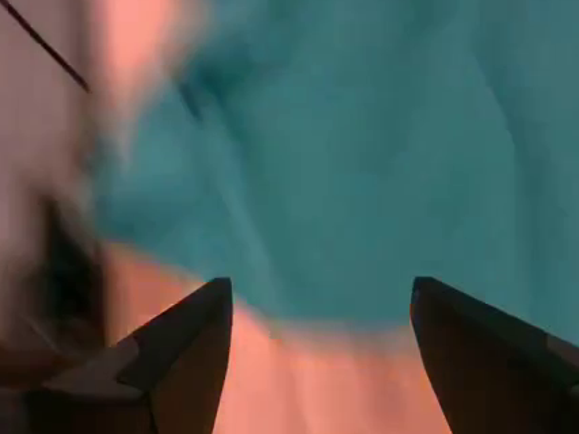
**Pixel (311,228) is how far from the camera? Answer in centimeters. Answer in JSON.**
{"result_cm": 22.9}

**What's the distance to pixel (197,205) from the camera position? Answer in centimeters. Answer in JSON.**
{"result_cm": 25.6}

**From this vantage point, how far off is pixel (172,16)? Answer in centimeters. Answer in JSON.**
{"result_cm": 31.7}

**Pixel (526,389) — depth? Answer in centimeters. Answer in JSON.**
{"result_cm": 6.4}

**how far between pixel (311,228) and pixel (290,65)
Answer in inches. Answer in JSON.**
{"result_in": 4.1}

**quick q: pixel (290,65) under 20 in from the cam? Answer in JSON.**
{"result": true}

